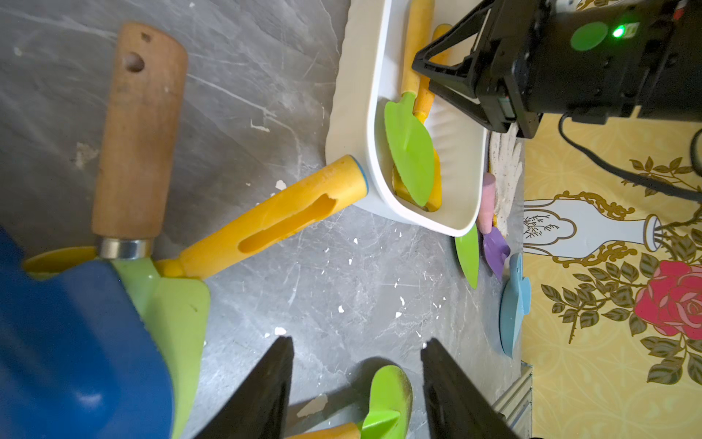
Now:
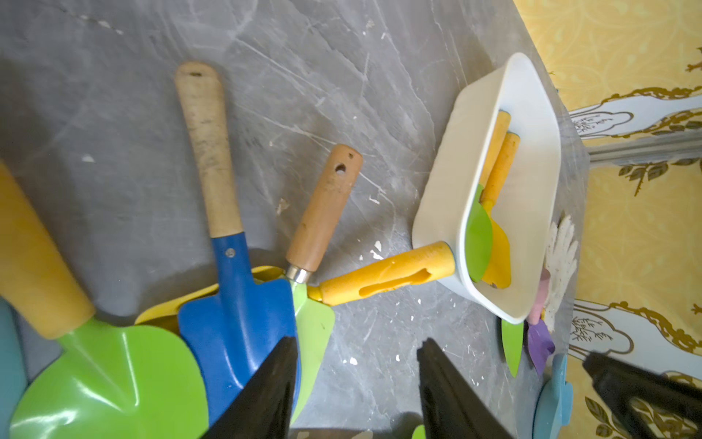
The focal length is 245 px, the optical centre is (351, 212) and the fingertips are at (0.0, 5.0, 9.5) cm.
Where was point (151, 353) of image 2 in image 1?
out of view
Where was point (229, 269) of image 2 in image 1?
out of view
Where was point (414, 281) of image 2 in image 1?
[320, 216]
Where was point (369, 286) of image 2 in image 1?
[253, 237]
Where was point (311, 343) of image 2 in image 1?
[183, 334]
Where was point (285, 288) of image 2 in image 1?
[102, 274]
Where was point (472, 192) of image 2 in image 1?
[375, 87]
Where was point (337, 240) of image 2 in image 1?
[209, 188]
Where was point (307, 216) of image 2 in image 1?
[103, 155]
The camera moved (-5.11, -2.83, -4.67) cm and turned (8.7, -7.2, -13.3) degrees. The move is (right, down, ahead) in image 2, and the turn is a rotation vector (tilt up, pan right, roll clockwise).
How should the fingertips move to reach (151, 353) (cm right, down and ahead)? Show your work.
In image 1: out of view, so can't triangulate
Depth ≈ 13.0 cm
Right of the camera ≈ -10.7 cm
Down from the camera ≈ 7.0 cm
Offset = (right, down, depth) - fingertips = (-10.7, 7.0, 13.0) - (0.0, 5.0, 9.5) = (-10.7, 2.0, 3.5) cm
Would closing now pinch that exact spot? no
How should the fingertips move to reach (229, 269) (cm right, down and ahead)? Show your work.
In image 1: out of view, so can't triangulate
Depth ≈ 14.3 cm
Right of the camera ≈ -7.2 cm
Down from the camera ≈ 3.1 cm
Offset = (right, down, depth) - fingertips = (-7.2, 3.1, 14.3) - (0.0, 5.0, 9.5) = (-7.2, -1.9, 4.8) cm
Would closing now pinch that exact spot? no
